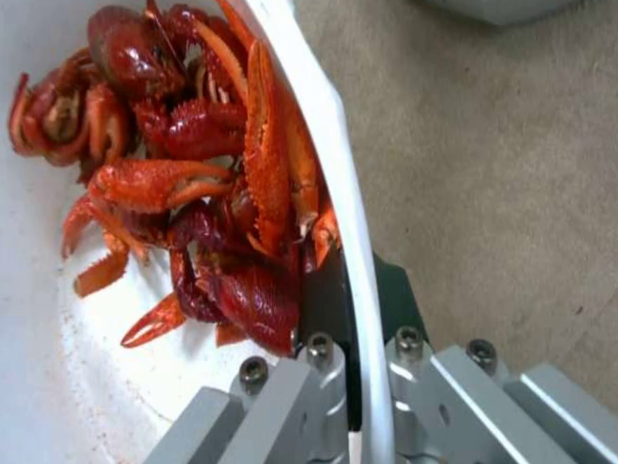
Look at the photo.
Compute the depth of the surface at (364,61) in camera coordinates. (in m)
0.735 m
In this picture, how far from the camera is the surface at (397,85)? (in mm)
697 mm
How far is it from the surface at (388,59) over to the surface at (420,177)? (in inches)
7.9 in
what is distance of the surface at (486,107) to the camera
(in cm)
60.3 cm
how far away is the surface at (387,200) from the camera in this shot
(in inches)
28.0 in
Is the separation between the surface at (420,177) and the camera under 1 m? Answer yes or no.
yes
